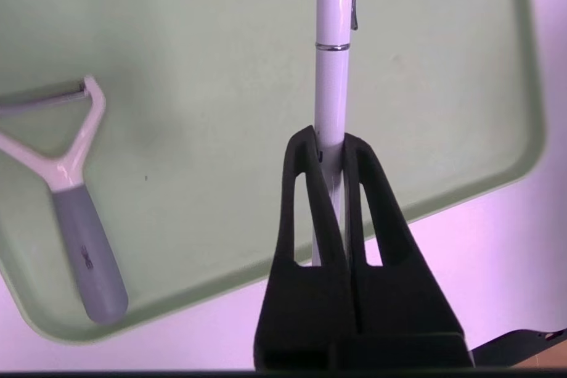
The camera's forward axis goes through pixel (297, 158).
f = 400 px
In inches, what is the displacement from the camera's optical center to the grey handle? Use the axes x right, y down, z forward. (-4.6, 2.2, 8.8)
